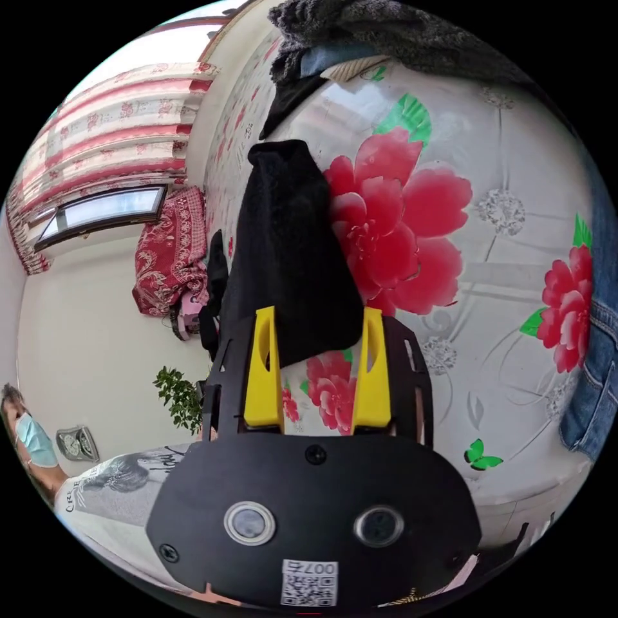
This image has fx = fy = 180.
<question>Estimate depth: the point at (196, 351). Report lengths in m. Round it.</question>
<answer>1.42 m</answer>
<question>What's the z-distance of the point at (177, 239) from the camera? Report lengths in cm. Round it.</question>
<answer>116 cm</answer>
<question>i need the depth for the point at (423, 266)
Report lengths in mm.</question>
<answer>129 mm</answer>
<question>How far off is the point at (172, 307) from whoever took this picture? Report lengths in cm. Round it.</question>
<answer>118 cm</answer>
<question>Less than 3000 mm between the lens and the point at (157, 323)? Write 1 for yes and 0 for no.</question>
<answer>1</answer>
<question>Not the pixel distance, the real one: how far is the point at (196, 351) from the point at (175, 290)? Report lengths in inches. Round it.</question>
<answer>24 in</answer>
